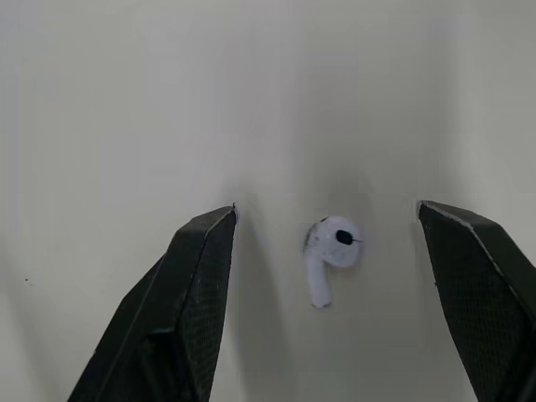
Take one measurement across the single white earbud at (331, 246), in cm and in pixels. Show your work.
True size ≈ 2.2 cm
Edges: (308, 284), (349, 220)
Size in pixels = √((349 − 308)² + (284 − 220)²) = 76 px
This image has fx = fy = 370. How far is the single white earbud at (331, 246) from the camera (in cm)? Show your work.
Depth = focal length × true size / size in pixels = 370 × 2.2 / 76 = 10.7 cm
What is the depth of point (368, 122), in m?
0.106
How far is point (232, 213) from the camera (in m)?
0.099
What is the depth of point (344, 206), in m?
0.107
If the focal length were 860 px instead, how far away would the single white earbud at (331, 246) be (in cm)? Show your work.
Depth = focal length × true size / size in pixels = 860 × 2.2 / 76 = 24.9 cm
